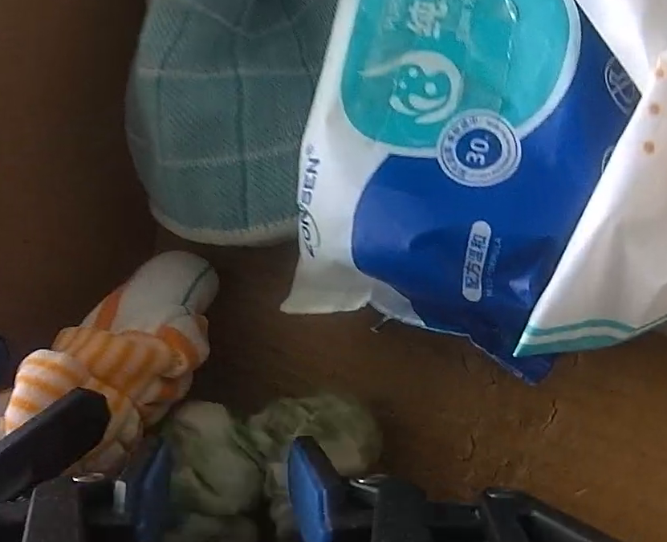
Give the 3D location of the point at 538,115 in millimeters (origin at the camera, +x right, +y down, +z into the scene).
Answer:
(53, -39, 141)

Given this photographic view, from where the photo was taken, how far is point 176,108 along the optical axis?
0.196m

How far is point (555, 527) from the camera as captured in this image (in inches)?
3.17

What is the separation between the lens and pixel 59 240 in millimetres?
223

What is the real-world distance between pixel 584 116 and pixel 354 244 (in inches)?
2.81

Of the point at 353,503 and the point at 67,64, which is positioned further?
the point at 67,64

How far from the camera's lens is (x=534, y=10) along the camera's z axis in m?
0.145

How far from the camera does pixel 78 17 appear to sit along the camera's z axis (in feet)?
0.688

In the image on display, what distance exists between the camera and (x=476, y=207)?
148mm

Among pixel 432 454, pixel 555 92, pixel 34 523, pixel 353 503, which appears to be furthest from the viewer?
pixel 432 454

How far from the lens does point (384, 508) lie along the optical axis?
0.086m

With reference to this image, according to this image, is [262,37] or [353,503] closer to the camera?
[353,503]

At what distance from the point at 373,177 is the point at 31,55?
0.140 meters

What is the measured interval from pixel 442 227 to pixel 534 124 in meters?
0.036

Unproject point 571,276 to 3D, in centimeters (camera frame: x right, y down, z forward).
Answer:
(5.0, 0.0, 11.8)

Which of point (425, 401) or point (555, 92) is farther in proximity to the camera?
point (425, 401)

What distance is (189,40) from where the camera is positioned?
194 mm

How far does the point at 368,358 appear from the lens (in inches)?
8.37

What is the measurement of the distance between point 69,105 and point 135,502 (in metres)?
0.178

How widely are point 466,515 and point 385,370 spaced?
0.394 feet

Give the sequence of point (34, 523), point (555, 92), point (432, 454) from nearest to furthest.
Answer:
point (34, 523)
point (555, 92)
point (432, 454)

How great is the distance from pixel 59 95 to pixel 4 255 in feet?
0.221

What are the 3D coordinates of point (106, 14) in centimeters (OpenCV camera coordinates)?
(-9.0, -10.9, 22.1)
